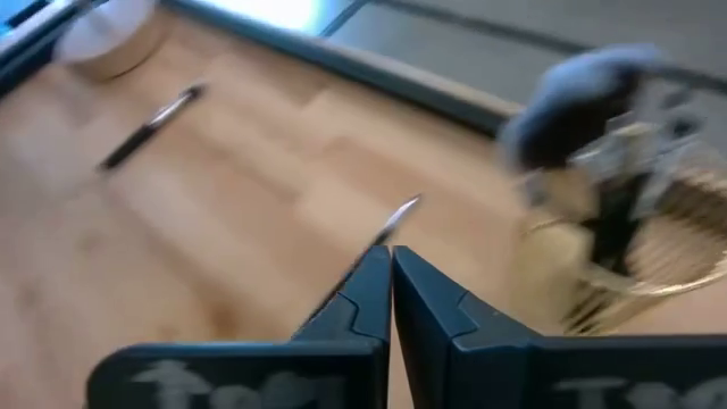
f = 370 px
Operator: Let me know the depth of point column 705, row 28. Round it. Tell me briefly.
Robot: Point column 705, row 28 has a depth from the camera of 51 in.
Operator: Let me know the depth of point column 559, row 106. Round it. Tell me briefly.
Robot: Point column 559, row 106 has a depth from the camera of 6 in.
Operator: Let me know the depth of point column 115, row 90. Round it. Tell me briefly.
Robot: Point column 115, row 90 has a depth from the camera of 19 in.
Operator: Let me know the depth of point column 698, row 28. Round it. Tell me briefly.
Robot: Point column 698, row 28 has a depth from the camera of 51 in.
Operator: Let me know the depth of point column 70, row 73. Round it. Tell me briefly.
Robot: Point column 70, row 73 has a depth from the camera of 21 in.
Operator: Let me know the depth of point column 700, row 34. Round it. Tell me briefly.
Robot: Point column 700, row 34 has a depth from the camera of 51 in.
